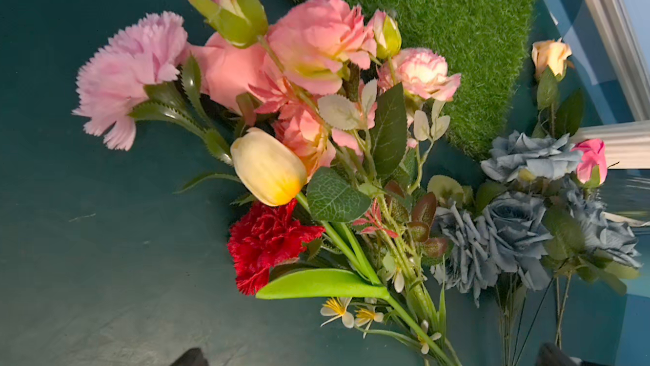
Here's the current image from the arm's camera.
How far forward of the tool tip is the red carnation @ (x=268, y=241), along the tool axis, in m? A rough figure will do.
0.09 m.

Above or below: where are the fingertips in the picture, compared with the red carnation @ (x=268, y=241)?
Below.

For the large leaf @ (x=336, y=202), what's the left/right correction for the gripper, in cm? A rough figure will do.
2 cm to the left.

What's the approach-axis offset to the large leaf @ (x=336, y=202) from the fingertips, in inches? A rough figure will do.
3 in.

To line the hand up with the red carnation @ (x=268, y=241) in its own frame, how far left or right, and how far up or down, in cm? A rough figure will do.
6 cm to the left; 4 cm down.

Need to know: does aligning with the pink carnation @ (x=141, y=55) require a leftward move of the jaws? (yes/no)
Yes.

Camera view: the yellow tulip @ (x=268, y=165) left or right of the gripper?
Left.

